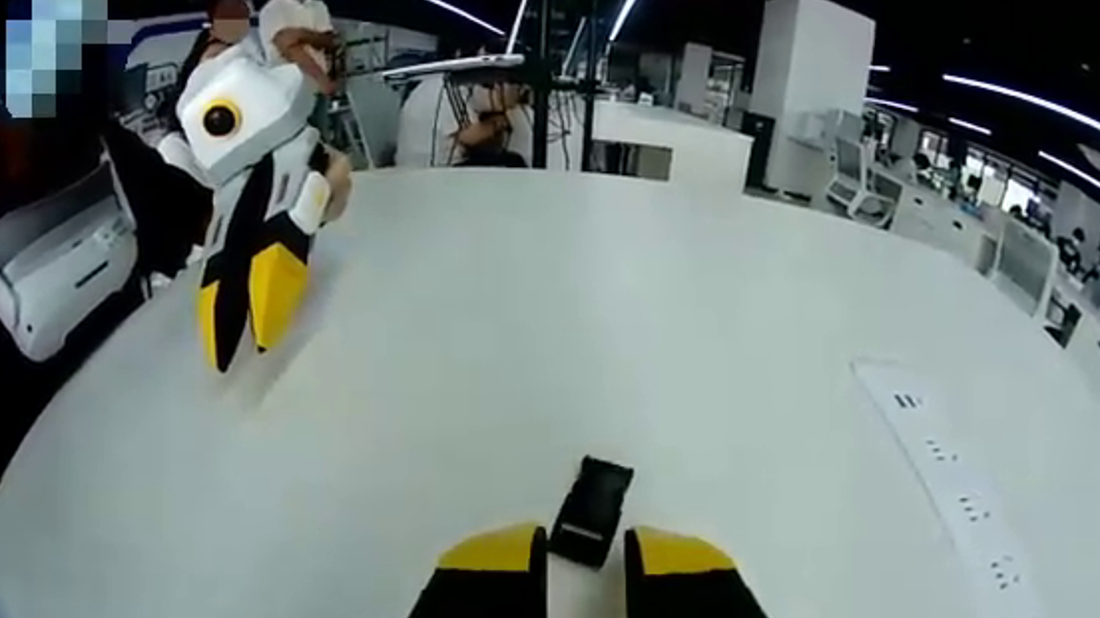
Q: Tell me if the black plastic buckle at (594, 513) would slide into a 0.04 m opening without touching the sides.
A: Yes
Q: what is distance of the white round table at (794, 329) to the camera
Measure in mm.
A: Close to 276 mm.
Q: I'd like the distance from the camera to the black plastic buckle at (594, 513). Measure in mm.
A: It's 135 mm away.
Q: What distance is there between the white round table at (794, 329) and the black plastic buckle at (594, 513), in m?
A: It's about 0.213 m.
